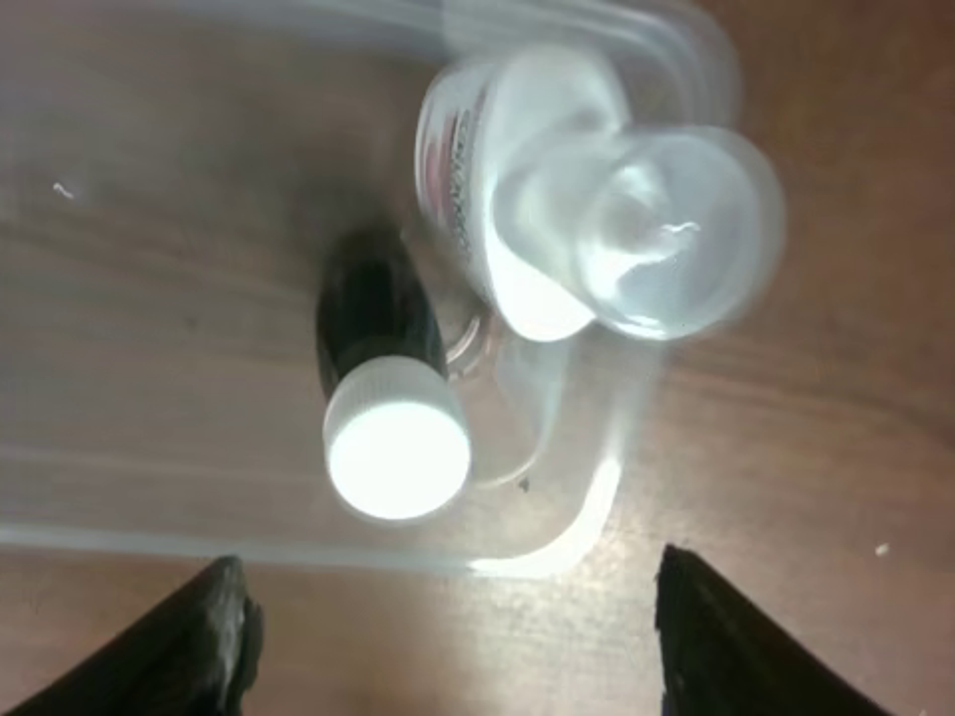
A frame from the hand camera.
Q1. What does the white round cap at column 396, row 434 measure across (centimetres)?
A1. 3.0 centimetres

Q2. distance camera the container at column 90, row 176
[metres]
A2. 0.214 metres

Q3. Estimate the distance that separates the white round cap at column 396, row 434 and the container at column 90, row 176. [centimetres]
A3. 15.4 centimetres

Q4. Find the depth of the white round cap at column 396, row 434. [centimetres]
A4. 13.3 centimetres

